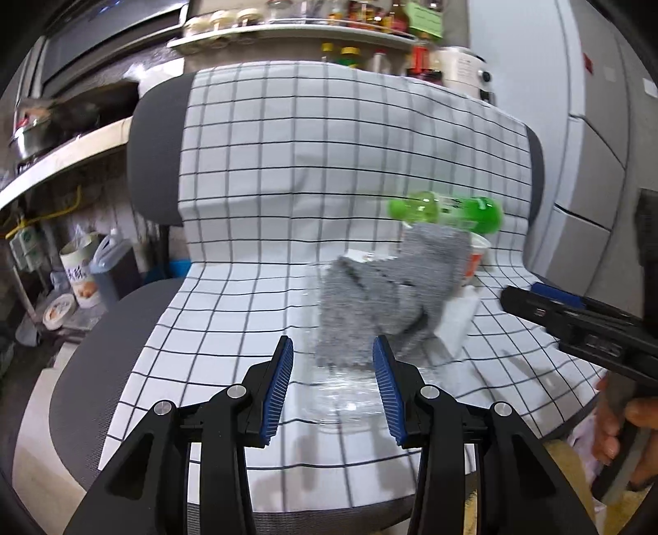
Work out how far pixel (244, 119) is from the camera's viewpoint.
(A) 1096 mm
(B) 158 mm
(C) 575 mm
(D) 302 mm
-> D
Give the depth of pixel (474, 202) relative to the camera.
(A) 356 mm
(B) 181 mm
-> A
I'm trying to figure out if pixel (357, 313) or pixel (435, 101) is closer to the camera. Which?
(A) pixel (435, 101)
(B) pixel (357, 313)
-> B
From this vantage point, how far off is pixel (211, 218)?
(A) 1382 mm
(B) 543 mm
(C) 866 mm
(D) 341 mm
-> D
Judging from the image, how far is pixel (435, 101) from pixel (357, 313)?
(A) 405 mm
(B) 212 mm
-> A
